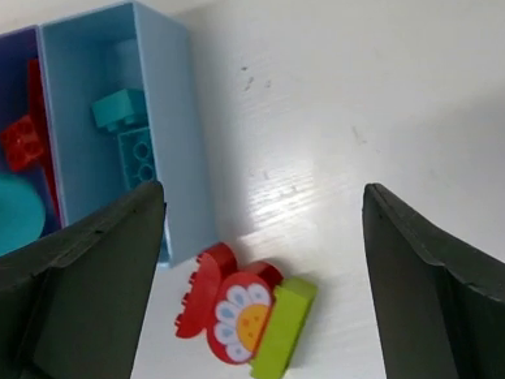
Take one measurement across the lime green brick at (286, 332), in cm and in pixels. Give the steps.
Physical span ≈ 2.0 cm
Endpoints: (267, 325), (297, 337)
Apparent span = √((297 - 267)² + (337 - 325)²) = 32 px
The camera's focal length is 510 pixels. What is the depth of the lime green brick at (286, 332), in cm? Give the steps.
Depth = focal length × physical span / apparent span = 510 × 2.0 / 32 = 31.9 cm
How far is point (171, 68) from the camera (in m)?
0.345
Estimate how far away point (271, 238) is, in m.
0.360
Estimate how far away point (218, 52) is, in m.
0.376
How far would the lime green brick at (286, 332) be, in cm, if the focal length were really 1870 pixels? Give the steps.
Depth = focal length × physical span / apparent span = 1870 × 2.0 / 32 = 116.9 cm
